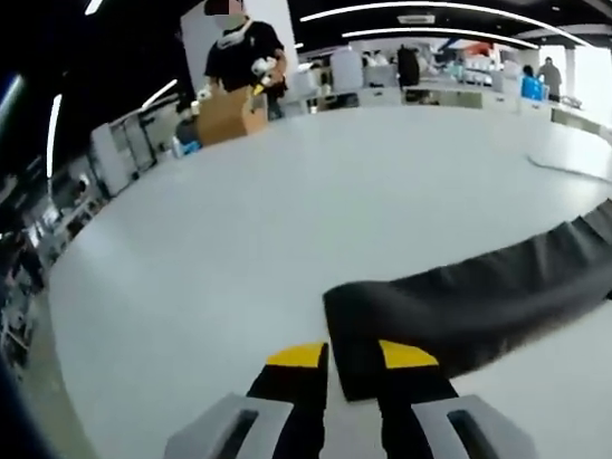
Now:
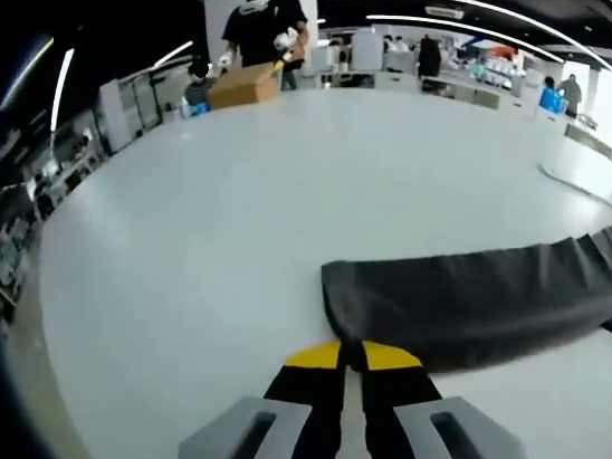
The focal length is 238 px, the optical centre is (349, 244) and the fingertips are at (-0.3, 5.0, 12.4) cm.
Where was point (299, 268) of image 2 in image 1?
[303, 293]
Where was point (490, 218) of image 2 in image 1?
[485, 216]
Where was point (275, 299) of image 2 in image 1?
[282, 325]
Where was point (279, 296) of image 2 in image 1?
[286, 321]
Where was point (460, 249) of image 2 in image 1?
[456, 258]
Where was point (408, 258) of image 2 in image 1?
[409, 275]
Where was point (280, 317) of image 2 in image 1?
[289, 341]
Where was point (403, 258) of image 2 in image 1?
[405, 276]
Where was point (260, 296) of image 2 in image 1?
[268, 323]
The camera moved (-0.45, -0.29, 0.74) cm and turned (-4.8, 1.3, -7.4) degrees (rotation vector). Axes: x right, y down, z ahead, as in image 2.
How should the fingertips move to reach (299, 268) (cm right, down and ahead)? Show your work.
Same point in image 1: (303, 293)
Lens distortion: small
Corrected for the turn = (303, 293) rotated by (4.8, -1.3, 7.4) degrees = (293, 266)
Disparity in x = 293 - 299 = -6 px, too small to triangulate
Depth: about 20.0 cm
Right of the camera = (x - centre x) * depth / focal length = (299 - 349) * 20.0 / 238 = -4.2 cm
Down from the camera = (y - centre y) * depth / focal length = (268 - 244) * 20.0 / 238 = 2.0 cm
From the fingertips = (right, down, depth) - fingertips = (-4.2, 2.0, 20.0) - (-0.3, 5.0, 12.4) = (-3.9, -3.0, 7.6) cm
Is that point where the fingertips would close? no
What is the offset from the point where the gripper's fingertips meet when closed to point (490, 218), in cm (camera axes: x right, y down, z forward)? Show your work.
Same point in image 1: (485, 216)
Lens distortion: too large to triangulate
Depth: about 22.9 cm
Right of the camera: about 15.6 cm
Down from the camera: about -2.8 cm
From the fingertips = (right, down, depth) - fingertips = (15.6, -2.8, 22.9) - (-0.3, 5.0, 12.4) = (15.9, -7.8, 10.5) cm
Is that point where the fingertips would close? no
